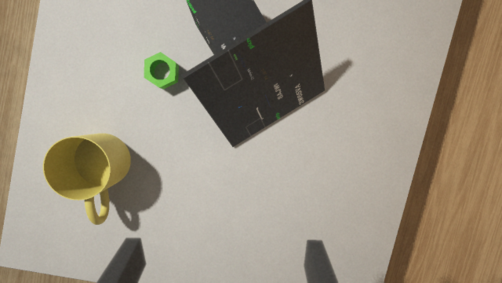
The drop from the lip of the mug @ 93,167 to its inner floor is 5.8cm.
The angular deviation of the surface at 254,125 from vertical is 44°.
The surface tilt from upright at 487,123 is 0°.
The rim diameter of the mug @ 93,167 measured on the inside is 7.0cm.
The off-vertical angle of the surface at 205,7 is 90°.
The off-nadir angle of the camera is 7°.
